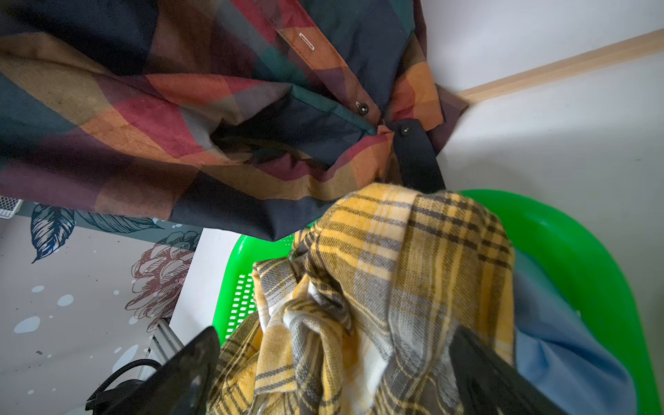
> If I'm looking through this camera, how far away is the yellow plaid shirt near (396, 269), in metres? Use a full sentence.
The camera sees the yellow plaid shirt near (396, 269) at a depth of 0.131 m.
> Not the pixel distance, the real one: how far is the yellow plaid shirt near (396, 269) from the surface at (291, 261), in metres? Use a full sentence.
As the crow flies, the yellow plaid shirt near (396, 269) to the surface at (291, 261) is 0.134 m.
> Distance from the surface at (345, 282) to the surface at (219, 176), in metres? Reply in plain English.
Straight-line distance, the surface at (219, 176) to the surface at (345, 282): 0.159 m.
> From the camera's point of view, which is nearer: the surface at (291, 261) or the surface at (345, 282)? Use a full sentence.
In the comparison between the surface at (291, 261) and the surface at (345, 282), the closer to the camera is the surface at (345, 282).
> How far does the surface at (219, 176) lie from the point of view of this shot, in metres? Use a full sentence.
As far as I can tell, the surface at (219, 176) is 0.228 m from the camera.
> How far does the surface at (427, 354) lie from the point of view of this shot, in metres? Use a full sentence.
Measured from the camera, the surface at (427, 354) is 0.121 m away.
